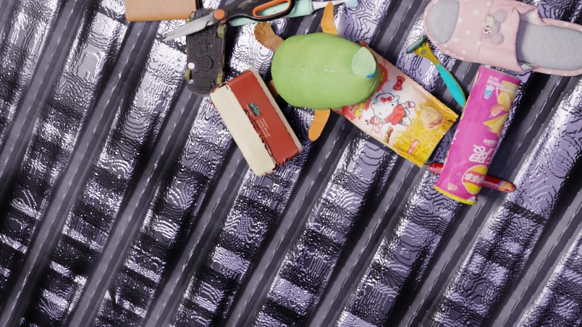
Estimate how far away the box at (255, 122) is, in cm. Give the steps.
Opposite edges: (229, 79), (280, 166)
True span across the line of sight ≈ 16.8 cm
Apparent span = sqrt((280 - 229)^2 + (166 - 79)^2) = 101 px
Focal length ≈ 660 px
Distance = focal length * true span / apparent span = 660 * 16.8 / 101 = 109.8 cm
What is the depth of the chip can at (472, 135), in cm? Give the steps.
Opposite edges: (508, 74), (458, 202)
True span across the line of sight ≈ 21.7 cm
Apparent span = sqrt((508 - 458)^2 + (202 - 74)^2) = 137 px
Distance = focal length * true span / apparent span = 660 * 21.7 / 137 = 104.5 cm
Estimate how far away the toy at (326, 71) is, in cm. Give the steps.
Opposite edges: (255, 25), (329, 117)
True span across the line of sight ≈ 18.9 cm
Apparent span = sqrt((329 - 255)^2 + (117 - 25)^2) = 118 px
Distance = focal length * true span / apparent span = 660 * 18.9 / 118 = 105.7 cm
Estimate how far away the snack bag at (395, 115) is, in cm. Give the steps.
Opposite edges: (371, 51), (457, 114)
True span across the line of sight ≈ 17.6 cm
Apparent span = sqrt((457 - 371)^2 + (114 - 51)^2) = 107 px
Distance = focal length * true span / apparent span = 660 * 17.6 / 107 = 108.6 cm
